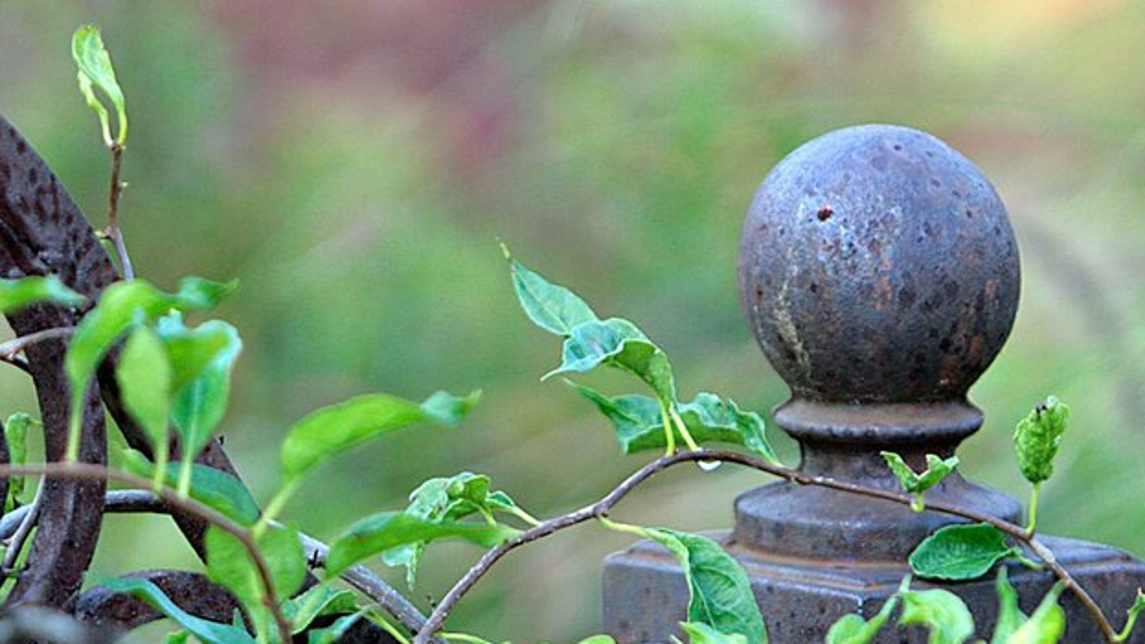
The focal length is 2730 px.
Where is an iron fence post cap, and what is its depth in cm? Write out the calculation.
Pixel: (879, 269)
Edge pixels: (827, 137), (930, 416)
Apparent span = √((930 − 827)² + (416 − 137)²) = 297 px
Actual span ≈ 7.2 cm
Distance from the camera = focal length × actual span ÷ apparent span = 2730 × 7.2 ÷ 297 = 66.2 cm
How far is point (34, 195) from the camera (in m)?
0.58
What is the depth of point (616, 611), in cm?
70.7
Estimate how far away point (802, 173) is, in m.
0.66
